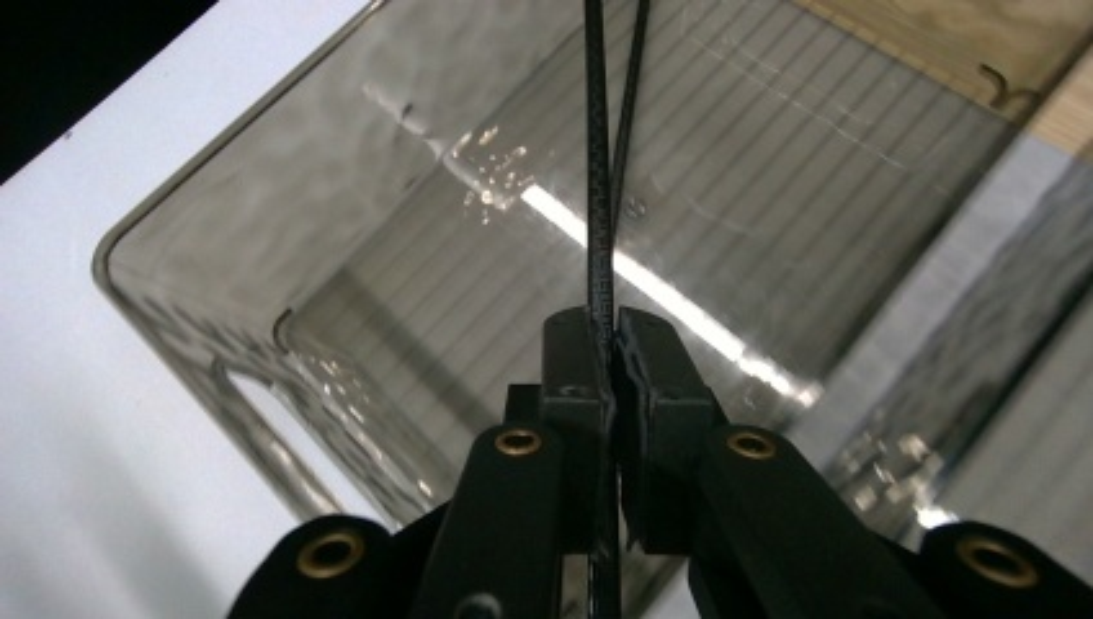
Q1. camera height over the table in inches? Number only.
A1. 7.7

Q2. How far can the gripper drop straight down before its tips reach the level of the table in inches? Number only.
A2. 3.4

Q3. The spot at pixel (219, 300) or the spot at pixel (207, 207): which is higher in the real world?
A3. spot at pixel (207, 207)

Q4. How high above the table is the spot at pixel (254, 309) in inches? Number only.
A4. 0.7

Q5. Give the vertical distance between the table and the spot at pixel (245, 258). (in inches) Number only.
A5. 1.5

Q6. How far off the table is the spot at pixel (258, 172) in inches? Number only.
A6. 2.4

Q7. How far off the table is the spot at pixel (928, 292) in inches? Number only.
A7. 0.0

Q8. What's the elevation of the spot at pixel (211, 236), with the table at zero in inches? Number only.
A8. 2.2

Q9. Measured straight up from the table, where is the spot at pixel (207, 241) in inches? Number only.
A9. 2.2

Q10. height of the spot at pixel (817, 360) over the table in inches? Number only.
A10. 0.0

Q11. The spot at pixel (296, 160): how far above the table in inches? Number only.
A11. 2.1

